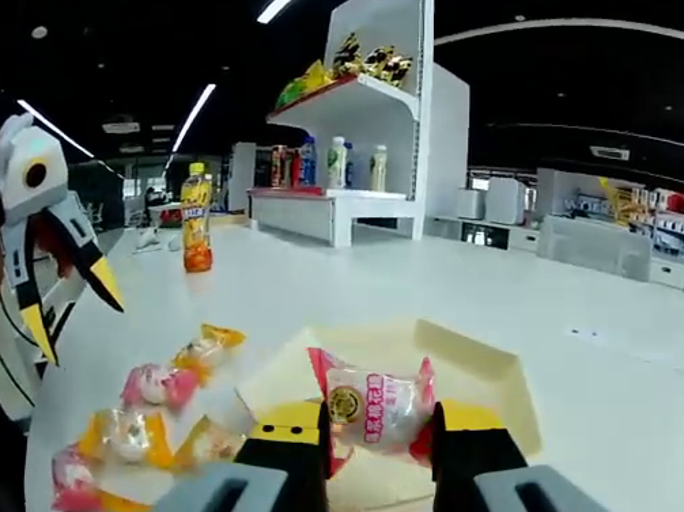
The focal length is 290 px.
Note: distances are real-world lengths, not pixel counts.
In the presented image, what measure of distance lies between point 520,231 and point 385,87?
172.0cm

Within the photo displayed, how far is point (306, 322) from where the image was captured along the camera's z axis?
1.130 ft

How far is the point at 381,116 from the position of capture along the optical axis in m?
0.988

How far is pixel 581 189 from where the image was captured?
394.9cm

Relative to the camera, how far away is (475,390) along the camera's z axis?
19.6cm

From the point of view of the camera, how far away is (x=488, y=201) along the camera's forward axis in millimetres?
2151

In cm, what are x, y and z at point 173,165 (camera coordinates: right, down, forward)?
(-341.1, -179.9, 479.8)

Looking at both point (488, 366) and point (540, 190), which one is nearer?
point (488, 366)

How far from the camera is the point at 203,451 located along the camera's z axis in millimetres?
120

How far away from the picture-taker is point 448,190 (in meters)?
2.802

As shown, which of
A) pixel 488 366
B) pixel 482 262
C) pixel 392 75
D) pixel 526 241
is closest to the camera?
pixel 488 366

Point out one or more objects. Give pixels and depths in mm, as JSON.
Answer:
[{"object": "drink bottle", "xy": [196, 220], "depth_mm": 512}]

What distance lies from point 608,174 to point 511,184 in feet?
12.868

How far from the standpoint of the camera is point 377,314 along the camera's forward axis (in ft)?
1.231

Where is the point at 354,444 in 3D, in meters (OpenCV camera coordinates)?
(0.002, 0.068, 0.087)

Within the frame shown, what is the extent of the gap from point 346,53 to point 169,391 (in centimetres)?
97.5

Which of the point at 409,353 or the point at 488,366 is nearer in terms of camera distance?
the point at 488,366

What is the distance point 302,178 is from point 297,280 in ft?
2.203
